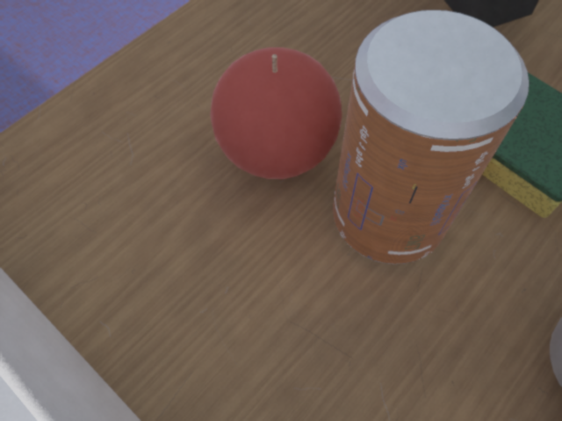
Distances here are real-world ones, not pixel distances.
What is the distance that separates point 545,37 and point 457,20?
210 mm

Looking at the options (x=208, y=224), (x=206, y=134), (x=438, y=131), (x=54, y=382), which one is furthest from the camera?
(x=206, y=134)

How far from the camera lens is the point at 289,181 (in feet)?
1.03

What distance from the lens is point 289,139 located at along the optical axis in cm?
26.4

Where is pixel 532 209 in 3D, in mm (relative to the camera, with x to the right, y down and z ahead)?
(147, -1, 299)

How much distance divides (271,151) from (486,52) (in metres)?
0.11

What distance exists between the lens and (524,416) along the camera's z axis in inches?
9.75

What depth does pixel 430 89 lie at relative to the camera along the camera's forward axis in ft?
0.62

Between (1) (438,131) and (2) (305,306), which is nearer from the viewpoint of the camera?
(1) (438,131)

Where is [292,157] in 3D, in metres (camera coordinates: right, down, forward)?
(0.006, -0.028, 0.272)

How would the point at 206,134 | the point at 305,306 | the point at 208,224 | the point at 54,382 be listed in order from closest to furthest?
the point at 54,382, the point at 305,306, the point at 208,224, the point at 206,134

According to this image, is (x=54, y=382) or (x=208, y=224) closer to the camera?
(x=54, y=382)

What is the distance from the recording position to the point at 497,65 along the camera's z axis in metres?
0.19

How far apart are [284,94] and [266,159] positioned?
0.115 ft

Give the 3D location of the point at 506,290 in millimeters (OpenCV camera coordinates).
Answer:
(122, 44, 279)

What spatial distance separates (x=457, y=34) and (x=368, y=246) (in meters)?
0.12

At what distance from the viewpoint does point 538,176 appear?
28.5 cm

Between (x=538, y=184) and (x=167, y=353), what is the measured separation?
0.22 m

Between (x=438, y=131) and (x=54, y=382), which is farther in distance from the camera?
(x=438, y=131)

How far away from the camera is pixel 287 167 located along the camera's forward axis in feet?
0.91

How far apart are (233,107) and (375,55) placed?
0.09 meters

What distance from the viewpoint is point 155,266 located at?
0.29 m

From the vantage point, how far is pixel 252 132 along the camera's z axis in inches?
10.37
